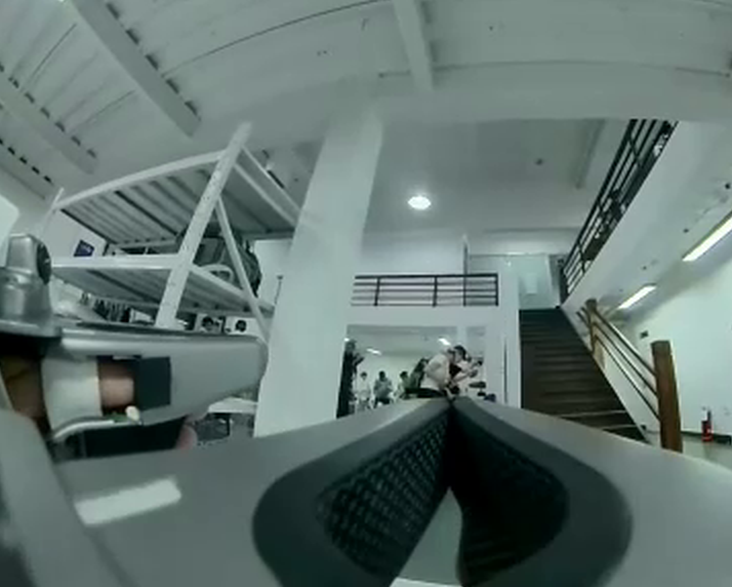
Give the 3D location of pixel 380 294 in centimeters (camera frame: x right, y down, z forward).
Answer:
(34.0, 2.7, 765.8)

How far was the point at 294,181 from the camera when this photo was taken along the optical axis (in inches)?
228.32

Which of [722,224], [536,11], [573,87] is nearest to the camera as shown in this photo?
[536,11]

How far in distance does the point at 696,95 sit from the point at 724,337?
3144 millimetres

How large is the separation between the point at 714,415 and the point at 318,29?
5.547m

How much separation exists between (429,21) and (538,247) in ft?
21.336

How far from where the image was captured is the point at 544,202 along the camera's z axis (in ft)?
20.089

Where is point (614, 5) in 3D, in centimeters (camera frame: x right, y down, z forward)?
(112.7, -142.9, 78.8)

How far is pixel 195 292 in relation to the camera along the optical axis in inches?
52.69

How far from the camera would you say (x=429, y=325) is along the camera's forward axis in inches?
267.11

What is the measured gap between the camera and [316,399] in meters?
1.247

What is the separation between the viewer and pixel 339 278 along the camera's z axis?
1403 mm

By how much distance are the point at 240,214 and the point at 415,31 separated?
125.3 cm

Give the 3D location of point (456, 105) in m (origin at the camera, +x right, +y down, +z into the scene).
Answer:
(0.461, -1.053, 1.484)

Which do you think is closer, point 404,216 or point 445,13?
point 445,13

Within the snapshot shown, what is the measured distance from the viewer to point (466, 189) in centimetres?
677.8

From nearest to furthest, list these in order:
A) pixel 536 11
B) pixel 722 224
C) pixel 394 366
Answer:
pixel 536 11 → pixel 722 224 → pixel 394 366

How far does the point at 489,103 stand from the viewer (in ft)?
4.636

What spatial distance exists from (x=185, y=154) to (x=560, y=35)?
2.869 meters

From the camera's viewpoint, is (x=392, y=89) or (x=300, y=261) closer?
(x=300, y=261)

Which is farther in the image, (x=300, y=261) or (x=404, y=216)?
(x=404, y=216)

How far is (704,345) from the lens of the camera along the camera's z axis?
8.084ft

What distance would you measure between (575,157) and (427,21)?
564.2cm
